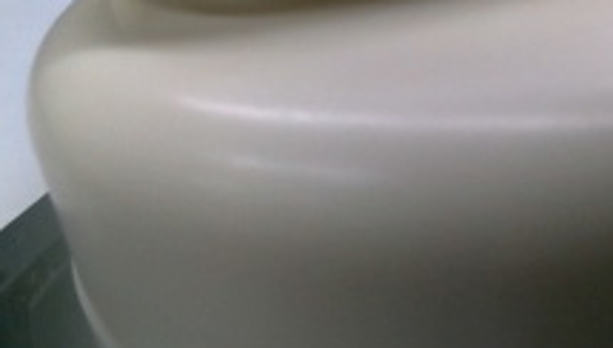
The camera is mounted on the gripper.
- Camera-to-spot at x=29, y=246 range (inches)? Just the number.
= 2.7
- Compute the norm of the vector from the spot at x=29, y=246 to the spot at x=306, y=229. Use inches. Just the number.
= 1.5
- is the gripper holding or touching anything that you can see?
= can't tell, no gripper is visible
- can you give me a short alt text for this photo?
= a blurry close-up of a smooth, shiny, pale rounded object.
- What's the camera's distance to the spot at x=503, y=149 (inches)? Just the number.
= 1.6
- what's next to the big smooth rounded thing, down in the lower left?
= there's a dark grey-green surface next to it in the lower left.
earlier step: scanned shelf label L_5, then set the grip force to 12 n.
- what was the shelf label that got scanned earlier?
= the shelf label scanned earlier was L_5.
- Roughly how far is the spot @ x=457, y=181 from the spot at x=35, y=178 in the actual scene (inches)? Just the number.
= 10.1
